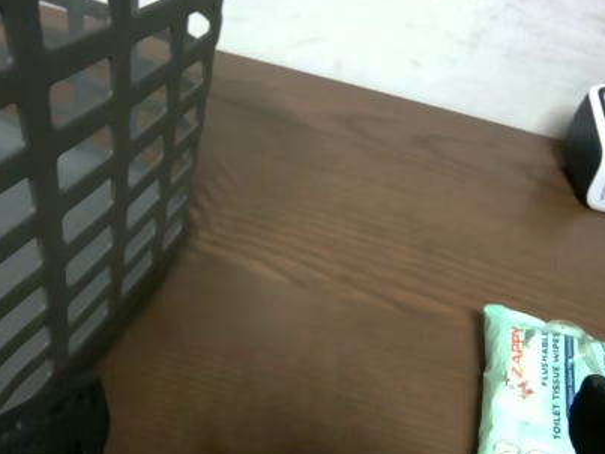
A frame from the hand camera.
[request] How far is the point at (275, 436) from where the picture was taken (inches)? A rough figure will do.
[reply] It's about 10 in away.
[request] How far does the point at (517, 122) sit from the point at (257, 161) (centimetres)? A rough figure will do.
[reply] Looks like 34 cm.
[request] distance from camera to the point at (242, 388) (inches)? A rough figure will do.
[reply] 10 in, roughly.
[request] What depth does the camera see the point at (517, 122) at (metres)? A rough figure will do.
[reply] Approximately 0.58 m.
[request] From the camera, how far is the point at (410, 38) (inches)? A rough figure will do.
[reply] 22 in, roughly.
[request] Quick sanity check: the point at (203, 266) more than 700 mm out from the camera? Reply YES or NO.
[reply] NO
